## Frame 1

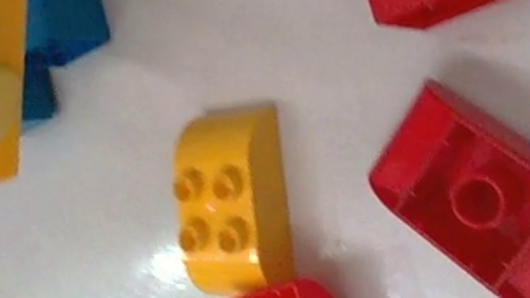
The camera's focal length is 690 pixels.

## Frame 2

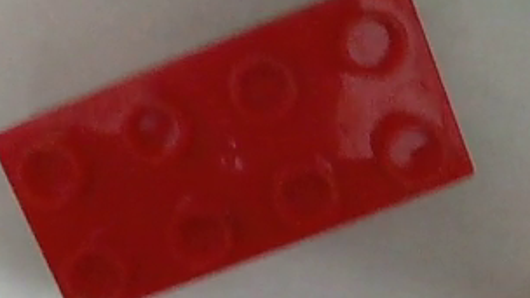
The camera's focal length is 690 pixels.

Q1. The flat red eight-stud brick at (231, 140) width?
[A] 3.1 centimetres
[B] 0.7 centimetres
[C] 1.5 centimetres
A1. [A]

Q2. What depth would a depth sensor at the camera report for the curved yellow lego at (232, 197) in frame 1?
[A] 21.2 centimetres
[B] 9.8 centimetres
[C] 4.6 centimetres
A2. [A]

